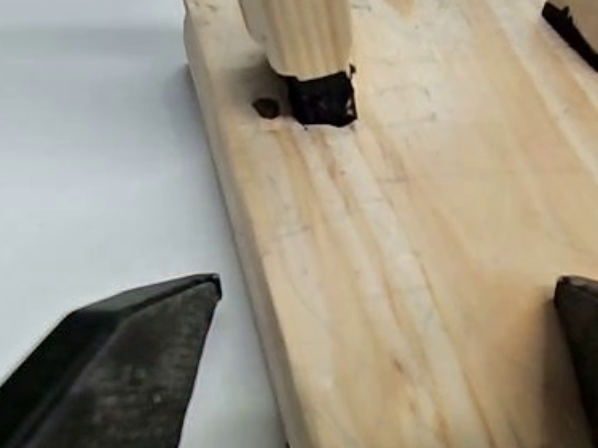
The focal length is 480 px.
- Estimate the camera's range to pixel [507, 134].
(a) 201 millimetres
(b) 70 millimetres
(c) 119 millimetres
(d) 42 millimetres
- (c) 119 millimetres
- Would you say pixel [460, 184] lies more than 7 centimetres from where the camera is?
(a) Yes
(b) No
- (a) Yes
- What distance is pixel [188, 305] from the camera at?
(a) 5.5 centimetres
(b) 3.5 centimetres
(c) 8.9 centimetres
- (c) 8.9 centimetres
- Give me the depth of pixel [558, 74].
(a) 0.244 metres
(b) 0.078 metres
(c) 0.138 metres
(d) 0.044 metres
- (c) 0.138 metres
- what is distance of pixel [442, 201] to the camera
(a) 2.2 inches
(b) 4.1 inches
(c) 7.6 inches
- (b) 4.1 inches
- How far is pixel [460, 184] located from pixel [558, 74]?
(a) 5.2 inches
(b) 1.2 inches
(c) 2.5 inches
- (c) 2.5 inches
